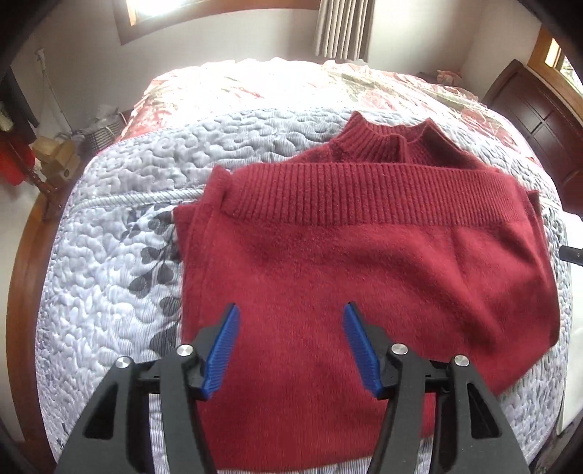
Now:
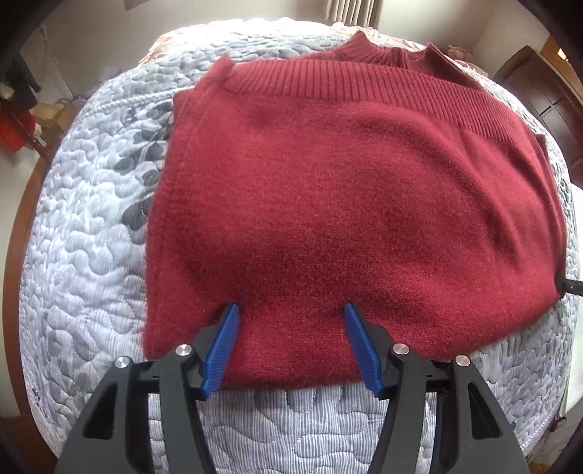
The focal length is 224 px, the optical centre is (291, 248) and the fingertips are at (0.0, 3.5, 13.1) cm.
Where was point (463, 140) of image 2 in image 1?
[454, 243]
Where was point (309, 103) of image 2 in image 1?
[308, 231]
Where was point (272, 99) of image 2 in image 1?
[271, 228]
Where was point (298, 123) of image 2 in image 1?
[298, 260]
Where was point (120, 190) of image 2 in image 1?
[141, 315]
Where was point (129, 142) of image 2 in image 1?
[137, 259]
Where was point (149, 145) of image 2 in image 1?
[159, 266]
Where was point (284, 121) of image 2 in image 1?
[284, 258]
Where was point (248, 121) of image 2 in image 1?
[251, 258]
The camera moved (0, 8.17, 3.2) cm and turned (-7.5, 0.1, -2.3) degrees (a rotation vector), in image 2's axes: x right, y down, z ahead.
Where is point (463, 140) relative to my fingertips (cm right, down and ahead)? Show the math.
Match in image 1: (454, 243)
Lens distortion: too large to triangulate
Depth by eye ≈ 14.6 cm
Right of the camera ≈ 16.3 cm
Down from the camera ≈ -10.2 cm
Offset = (right, down, depth) - fingertips = (16.3, -10.2, 14.6) - (0.0, 3.5, 13.1) = (16.3, -13.7, 1.5) cm
Would the fingertips close on that exact spot? no
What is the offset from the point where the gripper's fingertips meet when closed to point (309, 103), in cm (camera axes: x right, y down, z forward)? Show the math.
Match in image 1: (308, 231)
Lens distortion: too large to triangulate
Depth by eye ≈ 15.3 cm
Right of the camera ≈ 1.5 cm
Down from the camera ≈ -11.7 cm
Offset = (right, down, depth) - fingertips = (1.5, -11.7, 15.3) - (0.0, 3.5, 13.1) = (1.5, -15.2, 2.2) cm
Would the fingertips close on that exact spot? no
